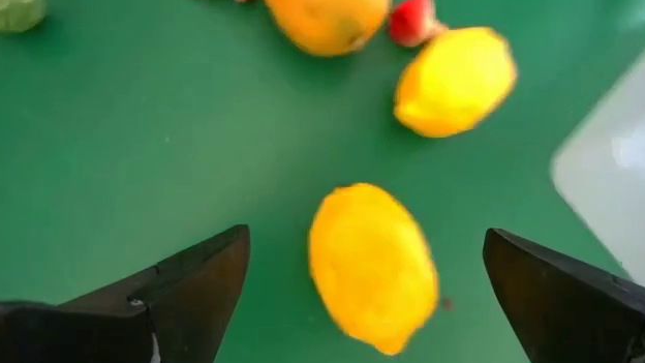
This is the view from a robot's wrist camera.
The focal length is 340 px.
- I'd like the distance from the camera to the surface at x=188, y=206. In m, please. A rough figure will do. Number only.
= 0.16
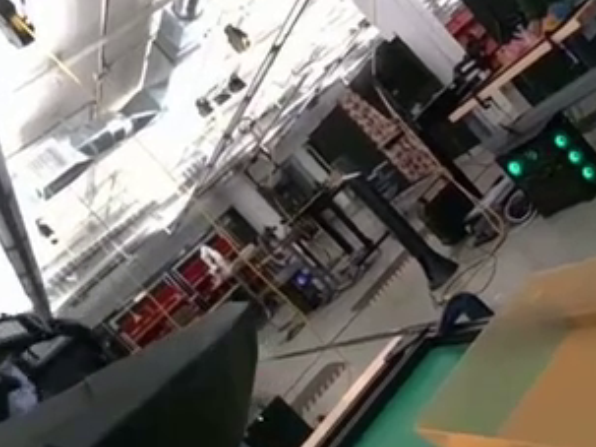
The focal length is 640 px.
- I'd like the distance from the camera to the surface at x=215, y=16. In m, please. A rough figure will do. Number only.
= 5.32
